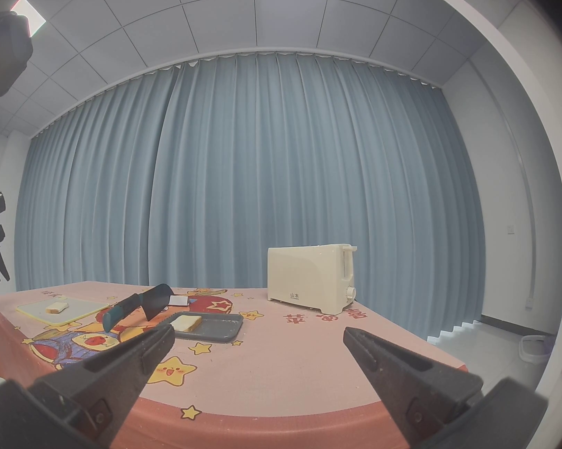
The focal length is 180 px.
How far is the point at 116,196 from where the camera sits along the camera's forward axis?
1.153 metres

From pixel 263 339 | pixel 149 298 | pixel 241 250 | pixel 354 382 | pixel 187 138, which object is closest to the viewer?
pixel 354 382

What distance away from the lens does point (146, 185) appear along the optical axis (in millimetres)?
1158

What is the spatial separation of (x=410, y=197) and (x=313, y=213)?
2.880 ft

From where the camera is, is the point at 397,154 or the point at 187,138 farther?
the point at 397,154

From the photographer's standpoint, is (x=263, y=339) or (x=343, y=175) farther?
(x=343, y=175)

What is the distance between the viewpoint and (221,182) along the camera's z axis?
4.076 ft

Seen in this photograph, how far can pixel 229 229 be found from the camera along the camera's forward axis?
1.183 m

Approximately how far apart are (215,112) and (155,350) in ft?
5.590

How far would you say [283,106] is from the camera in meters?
1.382

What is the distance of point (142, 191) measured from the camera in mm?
1147

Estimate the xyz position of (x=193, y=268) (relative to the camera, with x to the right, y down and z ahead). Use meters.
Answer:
(-0.625, 0.311, 1.174)

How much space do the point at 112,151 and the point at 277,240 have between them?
1.753 meters

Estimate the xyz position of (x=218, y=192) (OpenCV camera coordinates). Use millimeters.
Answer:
(-441, -232, 1229)

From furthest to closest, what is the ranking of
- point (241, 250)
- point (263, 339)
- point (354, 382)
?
point (241, 250) → point (263, 339) → point (354, 382)

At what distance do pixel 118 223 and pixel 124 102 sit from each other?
1393 mm

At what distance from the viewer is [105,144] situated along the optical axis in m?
1.190

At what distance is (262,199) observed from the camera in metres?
1.239

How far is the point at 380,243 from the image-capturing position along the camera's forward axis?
1288 millimetres

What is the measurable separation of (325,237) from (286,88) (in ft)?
4.485

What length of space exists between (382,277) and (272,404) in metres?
1.388

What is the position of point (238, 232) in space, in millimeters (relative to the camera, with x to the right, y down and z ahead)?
(-290, 53, 1195)
